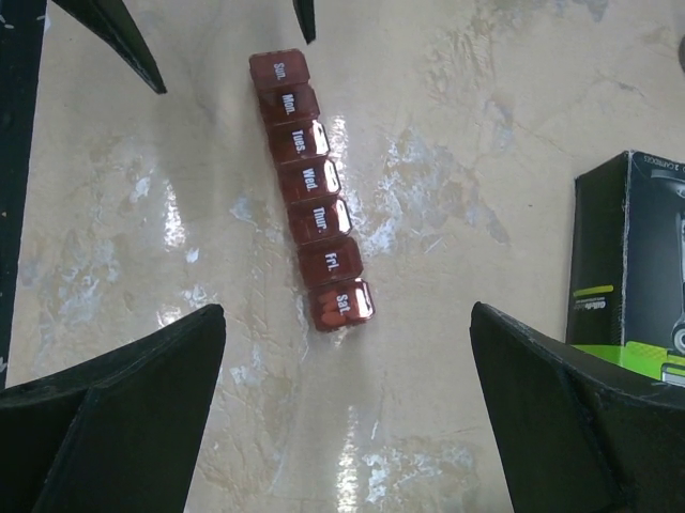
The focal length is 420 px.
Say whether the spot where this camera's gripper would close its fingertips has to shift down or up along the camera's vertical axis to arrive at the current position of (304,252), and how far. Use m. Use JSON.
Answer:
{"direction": "up", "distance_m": 0.024}

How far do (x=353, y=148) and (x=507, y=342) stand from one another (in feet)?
0.76

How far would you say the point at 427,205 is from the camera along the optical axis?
315 mm

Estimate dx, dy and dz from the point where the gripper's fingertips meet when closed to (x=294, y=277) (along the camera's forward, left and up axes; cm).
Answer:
(14.0, 3.7, 0.8)

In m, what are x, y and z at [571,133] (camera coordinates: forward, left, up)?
(0.347, -0.183, 0.108)

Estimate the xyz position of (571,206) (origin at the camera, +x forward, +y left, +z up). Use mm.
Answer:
(333, -175, 45)

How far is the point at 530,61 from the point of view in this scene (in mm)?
355

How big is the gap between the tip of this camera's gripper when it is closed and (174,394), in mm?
63

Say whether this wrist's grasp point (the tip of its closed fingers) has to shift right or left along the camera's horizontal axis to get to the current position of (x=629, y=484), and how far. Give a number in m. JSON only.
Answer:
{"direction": "right", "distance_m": 0.046}

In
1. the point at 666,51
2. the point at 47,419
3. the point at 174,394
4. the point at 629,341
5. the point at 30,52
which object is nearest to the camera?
the point at 47,419

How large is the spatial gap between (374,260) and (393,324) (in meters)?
0.05

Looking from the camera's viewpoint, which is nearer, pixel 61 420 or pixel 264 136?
pixel 61 420

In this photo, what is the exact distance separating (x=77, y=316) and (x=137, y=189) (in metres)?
0.09

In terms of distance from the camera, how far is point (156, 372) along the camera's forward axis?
96 millimetres

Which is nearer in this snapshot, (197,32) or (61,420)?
(61,420)

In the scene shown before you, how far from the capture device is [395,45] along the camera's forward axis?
1.110 ft

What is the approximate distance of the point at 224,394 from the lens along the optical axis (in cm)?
26.8

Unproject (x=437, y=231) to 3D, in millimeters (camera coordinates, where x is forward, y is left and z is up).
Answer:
(312, -64, 23)

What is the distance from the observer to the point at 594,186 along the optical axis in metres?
0.31

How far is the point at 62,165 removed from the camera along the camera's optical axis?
0.28 meters

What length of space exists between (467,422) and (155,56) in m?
0.34

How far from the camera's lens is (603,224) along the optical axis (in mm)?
294

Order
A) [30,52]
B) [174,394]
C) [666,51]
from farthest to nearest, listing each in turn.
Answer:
[666,51], [30,52], [174,394]

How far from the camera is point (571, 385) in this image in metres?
0.08

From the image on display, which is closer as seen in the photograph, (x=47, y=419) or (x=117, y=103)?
(x=47, y=419)

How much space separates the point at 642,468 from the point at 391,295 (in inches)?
9.26

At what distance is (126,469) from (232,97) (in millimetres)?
282
